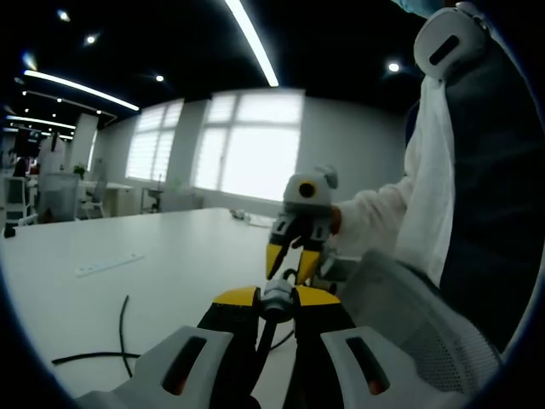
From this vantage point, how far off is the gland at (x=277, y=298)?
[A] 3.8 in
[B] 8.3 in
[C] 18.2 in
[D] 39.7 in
[A] 3.8 in
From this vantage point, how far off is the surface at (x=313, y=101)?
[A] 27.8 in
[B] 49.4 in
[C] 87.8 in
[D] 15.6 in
[C] 87.8 in
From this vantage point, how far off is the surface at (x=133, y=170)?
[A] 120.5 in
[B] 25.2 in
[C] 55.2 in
[A] 120.5 in
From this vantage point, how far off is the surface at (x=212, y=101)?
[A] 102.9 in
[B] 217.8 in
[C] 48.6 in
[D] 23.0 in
[A] 102.9 in
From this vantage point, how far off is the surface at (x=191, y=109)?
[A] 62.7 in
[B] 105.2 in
[B] 105.2 in
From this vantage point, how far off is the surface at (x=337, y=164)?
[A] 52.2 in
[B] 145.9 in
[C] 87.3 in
[C] 87.3 in
